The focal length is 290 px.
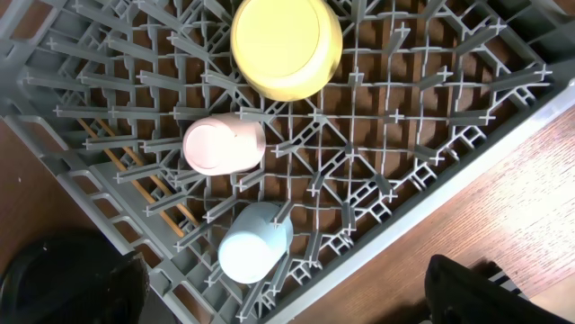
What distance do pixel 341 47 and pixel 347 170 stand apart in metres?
0.144

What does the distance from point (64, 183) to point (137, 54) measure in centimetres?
17.7

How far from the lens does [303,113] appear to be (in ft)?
1.203

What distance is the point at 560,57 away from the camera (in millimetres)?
294

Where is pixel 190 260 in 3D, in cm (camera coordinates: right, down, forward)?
(-13.1, 13.6, 40.0)

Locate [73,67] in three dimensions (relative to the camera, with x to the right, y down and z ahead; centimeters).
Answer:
(-30.7, -13.5, 41.8)

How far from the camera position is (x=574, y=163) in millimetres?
326

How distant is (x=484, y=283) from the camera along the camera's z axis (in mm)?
72

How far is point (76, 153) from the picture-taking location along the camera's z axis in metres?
0.380

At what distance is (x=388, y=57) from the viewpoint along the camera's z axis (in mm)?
334

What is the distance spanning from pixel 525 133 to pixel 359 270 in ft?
0.814

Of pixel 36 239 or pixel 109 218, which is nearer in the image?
pixel 109 218

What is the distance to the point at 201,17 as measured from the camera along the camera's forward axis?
36.6 cm

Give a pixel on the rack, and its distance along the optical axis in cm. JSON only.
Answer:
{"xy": [405, 154], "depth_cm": 35.3}

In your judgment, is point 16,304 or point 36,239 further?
point 16,304

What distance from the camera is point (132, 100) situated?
40.3cm

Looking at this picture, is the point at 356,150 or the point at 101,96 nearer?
the point at 356,150

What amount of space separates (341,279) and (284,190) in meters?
0.134
